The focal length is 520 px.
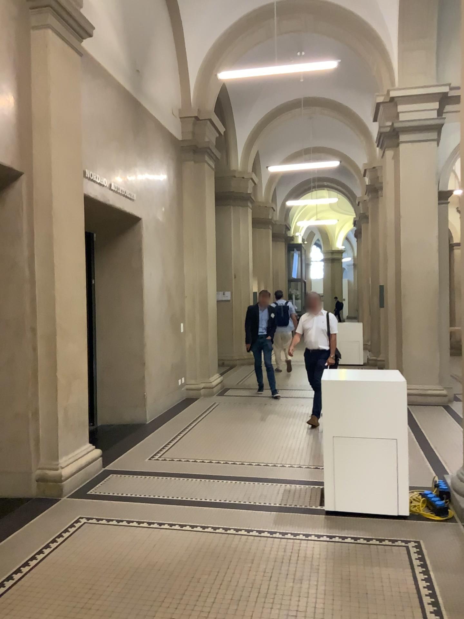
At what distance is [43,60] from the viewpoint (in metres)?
4.36

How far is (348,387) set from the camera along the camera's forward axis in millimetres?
3832

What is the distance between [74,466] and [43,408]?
0.70 meters

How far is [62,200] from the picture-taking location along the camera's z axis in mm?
4453

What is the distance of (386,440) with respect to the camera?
147 inches

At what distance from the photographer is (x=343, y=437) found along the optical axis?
12.6 feet

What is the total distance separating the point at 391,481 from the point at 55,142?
3801mm

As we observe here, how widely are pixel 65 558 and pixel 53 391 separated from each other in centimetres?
150

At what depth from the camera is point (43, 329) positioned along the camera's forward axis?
4324mm

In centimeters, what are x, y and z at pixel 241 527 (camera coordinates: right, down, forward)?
(7, 157, 362)

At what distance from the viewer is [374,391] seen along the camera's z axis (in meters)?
3.76

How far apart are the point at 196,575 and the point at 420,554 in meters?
1.38

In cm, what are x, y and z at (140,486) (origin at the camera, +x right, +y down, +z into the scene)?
(-78, 156, 441)

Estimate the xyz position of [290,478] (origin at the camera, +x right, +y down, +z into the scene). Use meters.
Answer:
(0.52, 1.54, 4.53)

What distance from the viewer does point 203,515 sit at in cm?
382

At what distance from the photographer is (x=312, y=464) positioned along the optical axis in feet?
15.9

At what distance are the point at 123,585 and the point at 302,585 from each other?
3.31ft
